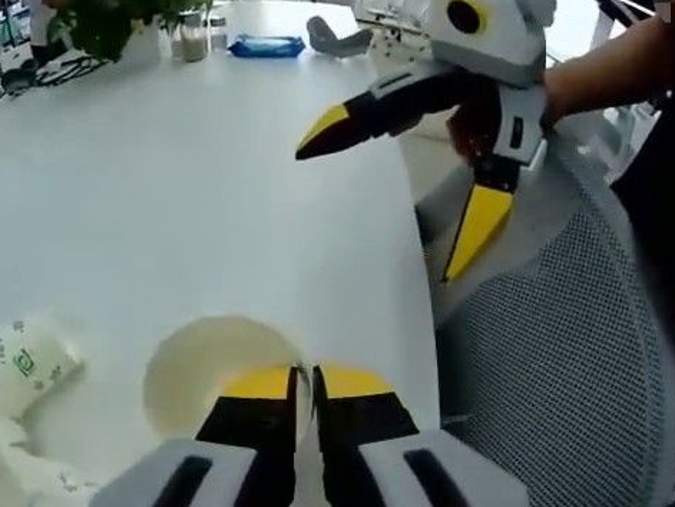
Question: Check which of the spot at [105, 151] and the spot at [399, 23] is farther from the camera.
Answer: spot at [399, 23]

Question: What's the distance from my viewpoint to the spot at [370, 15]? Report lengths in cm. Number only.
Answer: 360.8

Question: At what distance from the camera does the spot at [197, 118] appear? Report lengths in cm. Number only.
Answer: 38.8

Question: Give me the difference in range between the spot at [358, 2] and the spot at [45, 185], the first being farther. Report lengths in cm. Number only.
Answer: 215.2

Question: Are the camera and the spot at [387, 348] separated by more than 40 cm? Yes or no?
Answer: No

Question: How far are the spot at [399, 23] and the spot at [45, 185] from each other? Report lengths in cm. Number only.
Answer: 441.5

